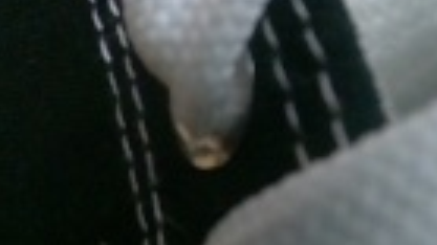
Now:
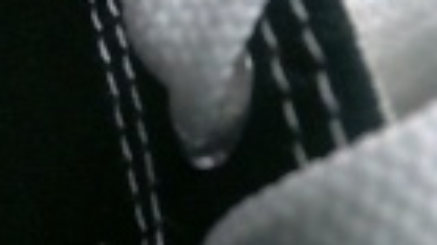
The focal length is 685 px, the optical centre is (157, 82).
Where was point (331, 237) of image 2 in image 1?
moved
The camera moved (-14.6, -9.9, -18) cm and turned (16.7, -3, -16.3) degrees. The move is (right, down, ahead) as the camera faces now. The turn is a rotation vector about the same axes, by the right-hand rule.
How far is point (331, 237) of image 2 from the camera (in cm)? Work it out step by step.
Same point in image 1: it moved, so can't triangulate
Depth by eye ≈ 5.0 cm
